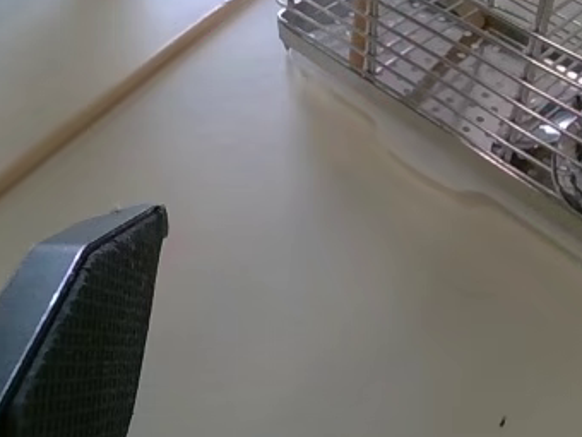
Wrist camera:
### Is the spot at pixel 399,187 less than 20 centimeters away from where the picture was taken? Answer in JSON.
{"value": false}

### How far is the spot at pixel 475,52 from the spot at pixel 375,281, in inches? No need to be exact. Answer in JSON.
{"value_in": 5}

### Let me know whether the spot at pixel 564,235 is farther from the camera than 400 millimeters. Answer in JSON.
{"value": false}

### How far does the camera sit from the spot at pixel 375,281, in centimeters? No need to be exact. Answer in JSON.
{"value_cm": 25}

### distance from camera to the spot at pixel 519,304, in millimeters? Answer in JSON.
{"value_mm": 243}

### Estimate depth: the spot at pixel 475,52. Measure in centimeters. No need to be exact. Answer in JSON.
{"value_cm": 31}

